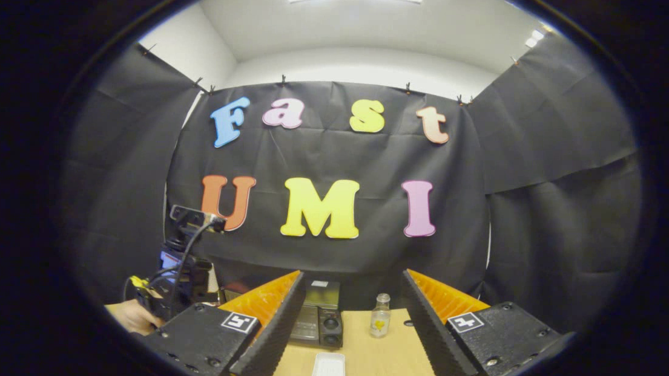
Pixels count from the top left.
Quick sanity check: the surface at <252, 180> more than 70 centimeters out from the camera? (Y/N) Y
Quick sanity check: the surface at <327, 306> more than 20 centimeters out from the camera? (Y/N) Y
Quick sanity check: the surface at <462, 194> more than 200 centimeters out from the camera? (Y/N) N
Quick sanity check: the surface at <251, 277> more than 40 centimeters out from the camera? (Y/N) Y
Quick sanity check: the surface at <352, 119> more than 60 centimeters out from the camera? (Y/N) Y
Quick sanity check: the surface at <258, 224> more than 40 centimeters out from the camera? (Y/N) Y
